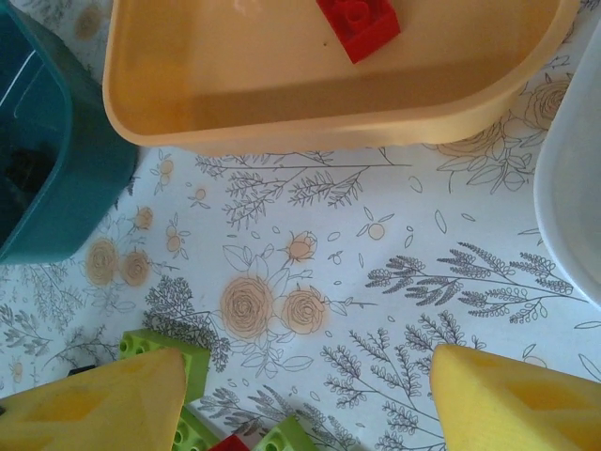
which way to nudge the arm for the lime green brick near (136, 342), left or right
left
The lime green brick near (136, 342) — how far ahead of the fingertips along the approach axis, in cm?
12.4 centimetres
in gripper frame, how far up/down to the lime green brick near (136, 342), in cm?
10.7 centimetres down
